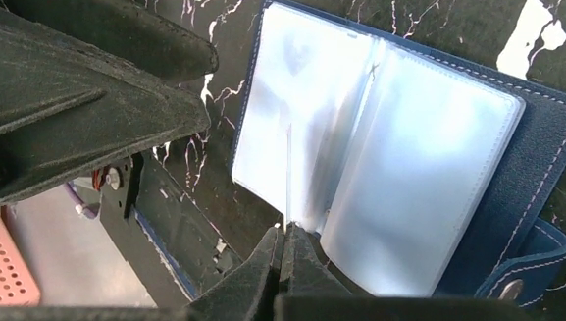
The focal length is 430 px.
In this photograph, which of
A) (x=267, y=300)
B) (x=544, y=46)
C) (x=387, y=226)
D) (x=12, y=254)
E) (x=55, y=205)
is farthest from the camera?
(x=12, y=254)

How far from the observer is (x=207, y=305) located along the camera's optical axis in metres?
0.08

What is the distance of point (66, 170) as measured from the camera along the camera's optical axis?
0.498ft

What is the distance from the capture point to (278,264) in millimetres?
105

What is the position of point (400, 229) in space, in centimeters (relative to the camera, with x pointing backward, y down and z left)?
(-16.3, 2.7, -4.6)

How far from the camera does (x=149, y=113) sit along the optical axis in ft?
0.49

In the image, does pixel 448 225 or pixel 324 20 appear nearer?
pixel 448 225

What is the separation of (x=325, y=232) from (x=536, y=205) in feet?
0.30

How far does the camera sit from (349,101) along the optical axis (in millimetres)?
181

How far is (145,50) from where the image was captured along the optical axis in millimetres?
195

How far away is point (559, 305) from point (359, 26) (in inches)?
5.18

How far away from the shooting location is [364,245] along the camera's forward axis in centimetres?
17.7

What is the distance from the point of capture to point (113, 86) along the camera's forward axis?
0.14m

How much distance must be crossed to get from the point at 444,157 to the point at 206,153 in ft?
0.57

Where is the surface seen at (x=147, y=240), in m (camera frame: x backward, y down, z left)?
(-0.363, 0.068, 0.114)

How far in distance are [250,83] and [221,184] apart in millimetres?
75

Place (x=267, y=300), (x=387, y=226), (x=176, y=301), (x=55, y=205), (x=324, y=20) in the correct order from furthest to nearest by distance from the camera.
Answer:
(x=55, y=205) > (x=176, y=301) > (x=324, y=20) > (x=387, y=226) > (x=267, y=300)

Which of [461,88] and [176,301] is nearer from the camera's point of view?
[461,88]

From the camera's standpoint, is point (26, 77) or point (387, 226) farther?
point (387, 226)

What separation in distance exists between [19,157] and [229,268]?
0.540 feet

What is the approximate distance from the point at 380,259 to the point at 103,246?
354 millimetres

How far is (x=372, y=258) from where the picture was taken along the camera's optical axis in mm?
175

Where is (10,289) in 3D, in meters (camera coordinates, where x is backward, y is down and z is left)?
(-0.647, 0.194, 0.409)
